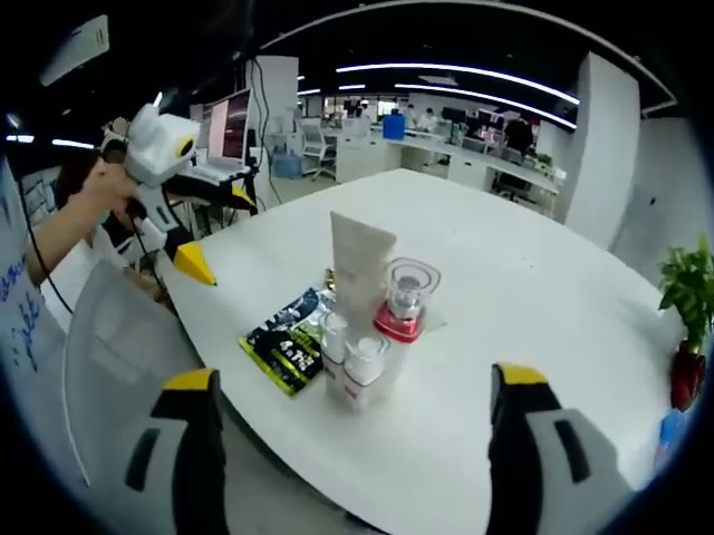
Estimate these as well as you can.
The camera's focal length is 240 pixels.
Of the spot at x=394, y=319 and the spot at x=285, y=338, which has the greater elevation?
The spot at x=394, y=319.
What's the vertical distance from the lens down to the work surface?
0.257 metres.
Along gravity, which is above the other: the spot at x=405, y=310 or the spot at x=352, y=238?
The spot at x=352, y=238.
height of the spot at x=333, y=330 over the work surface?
0.113 metres.
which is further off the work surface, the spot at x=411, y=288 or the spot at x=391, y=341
The spot at x=411, y=288.
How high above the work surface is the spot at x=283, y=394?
0.000 metres.
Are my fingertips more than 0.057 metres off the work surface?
Yep.
